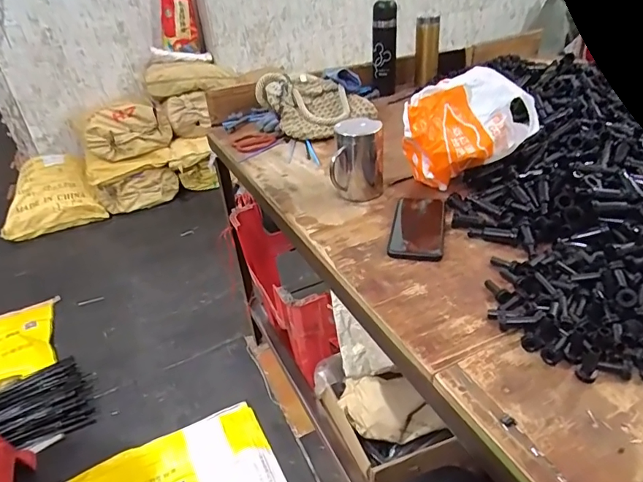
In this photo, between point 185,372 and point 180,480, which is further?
point 185,372

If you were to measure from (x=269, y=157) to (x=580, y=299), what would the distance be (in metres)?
0.628

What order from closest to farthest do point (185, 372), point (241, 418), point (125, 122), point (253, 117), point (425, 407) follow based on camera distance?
point (425, 407), point (253, 117), point (241, 418), point (185, 372), point (125, 122)

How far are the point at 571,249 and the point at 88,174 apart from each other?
1992mm

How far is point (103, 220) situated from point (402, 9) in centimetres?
201.9

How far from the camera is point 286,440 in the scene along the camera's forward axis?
1.201m

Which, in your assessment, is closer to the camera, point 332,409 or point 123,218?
point 332,409

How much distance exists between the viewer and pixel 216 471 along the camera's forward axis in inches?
43.71

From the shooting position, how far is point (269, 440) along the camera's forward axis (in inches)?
47.95

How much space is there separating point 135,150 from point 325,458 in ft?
5.527

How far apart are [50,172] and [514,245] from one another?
2366 mm

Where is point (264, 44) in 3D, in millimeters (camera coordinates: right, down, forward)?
(-315, -1095, 2480)

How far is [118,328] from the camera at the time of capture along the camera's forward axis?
158.1 cm

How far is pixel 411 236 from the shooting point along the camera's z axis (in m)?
0.790

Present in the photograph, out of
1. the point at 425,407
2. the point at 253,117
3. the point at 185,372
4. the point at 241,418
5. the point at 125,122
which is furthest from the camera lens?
the point at 125,122

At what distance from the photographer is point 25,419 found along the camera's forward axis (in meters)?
1.224

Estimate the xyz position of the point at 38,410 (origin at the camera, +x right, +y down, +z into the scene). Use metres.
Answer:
(-0.791, 0.472, 1.245)

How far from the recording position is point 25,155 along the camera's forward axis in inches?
94.93

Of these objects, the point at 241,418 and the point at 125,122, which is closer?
the point at 241,418

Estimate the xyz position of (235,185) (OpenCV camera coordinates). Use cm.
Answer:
(-25.4, -16.3, 131.9)

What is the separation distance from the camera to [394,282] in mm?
567

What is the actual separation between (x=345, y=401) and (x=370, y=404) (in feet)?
0.212

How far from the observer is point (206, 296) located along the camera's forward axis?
1.702 metres
